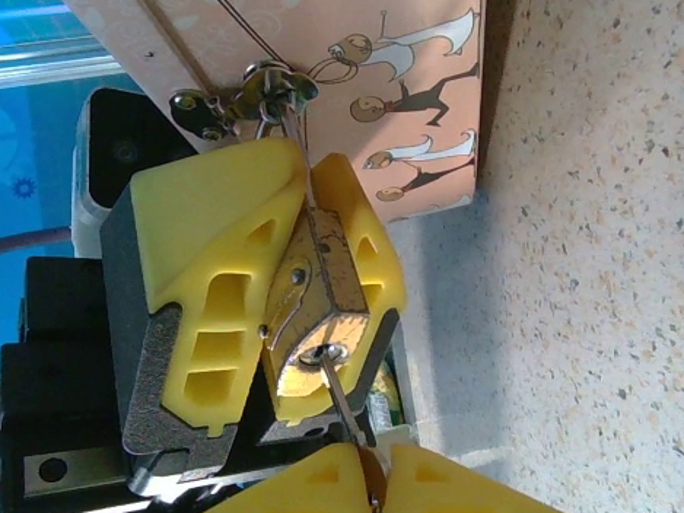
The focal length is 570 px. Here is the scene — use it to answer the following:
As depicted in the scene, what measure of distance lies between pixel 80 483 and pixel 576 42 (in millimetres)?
172

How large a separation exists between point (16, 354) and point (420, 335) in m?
0.319

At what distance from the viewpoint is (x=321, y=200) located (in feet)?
0.378

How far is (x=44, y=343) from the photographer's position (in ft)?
0.494

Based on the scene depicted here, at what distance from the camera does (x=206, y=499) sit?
0.563 ft

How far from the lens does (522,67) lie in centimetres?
18.9

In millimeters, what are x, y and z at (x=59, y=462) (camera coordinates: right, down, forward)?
(-68, 50, 139)

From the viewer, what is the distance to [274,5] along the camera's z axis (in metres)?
0.123

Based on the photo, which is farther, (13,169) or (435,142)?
(13,169)

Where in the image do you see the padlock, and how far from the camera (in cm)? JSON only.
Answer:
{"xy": [299, 327], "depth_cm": 10.5}

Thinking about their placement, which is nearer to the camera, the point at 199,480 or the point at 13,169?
the point at 199,480

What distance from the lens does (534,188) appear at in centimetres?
19.7

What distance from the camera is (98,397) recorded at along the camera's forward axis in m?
0.148

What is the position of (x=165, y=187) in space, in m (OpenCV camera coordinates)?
(-0.036, -0.014, 0.120)

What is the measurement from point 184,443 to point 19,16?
0.819m

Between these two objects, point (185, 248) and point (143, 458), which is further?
point (143, 458)

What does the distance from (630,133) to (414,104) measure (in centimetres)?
5.9

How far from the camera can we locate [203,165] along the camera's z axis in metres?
0.120

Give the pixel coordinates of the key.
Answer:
[343, 407]
